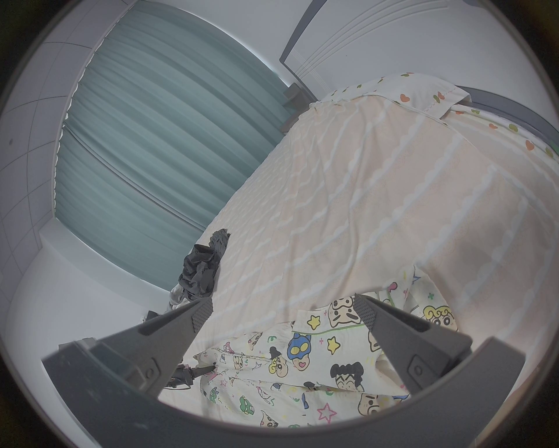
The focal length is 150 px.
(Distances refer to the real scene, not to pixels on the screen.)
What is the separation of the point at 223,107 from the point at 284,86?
0.59 meters

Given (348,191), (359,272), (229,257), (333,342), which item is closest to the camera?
(333,342)

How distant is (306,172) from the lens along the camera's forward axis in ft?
1.54

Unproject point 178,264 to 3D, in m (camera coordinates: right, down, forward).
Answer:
(-1.483, 0.600, 1.926)

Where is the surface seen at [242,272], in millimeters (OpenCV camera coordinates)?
(-119, 159, 476)

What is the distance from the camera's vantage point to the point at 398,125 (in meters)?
0.21

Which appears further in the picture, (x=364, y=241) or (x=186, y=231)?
(x=186, y=231)

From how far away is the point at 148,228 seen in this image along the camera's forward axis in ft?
5.00

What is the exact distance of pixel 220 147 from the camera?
129.3cm

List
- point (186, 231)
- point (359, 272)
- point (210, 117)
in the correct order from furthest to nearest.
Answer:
point (186, 231) > point (210, 117) > point (359, 272)

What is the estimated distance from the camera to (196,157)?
128.9 centimetres

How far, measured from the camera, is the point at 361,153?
0.852 feet

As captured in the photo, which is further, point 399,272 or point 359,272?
point 359,272

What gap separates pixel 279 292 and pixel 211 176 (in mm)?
1454

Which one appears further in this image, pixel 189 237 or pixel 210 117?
pixel 189 237

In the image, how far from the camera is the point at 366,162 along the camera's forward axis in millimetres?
251

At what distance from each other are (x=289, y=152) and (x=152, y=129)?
1.40 meters

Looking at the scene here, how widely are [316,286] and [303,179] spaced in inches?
12.83

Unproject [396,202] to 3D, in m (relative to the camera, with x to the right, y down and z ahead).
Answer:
(0.191, -0.034, 0.206)

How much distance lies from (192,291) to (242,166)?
1244 mm

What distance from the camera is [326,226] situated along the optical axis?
313mm

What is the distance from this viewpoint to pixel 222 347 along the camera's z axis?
0.31 m

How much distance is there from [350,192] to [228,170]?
4.635 ft
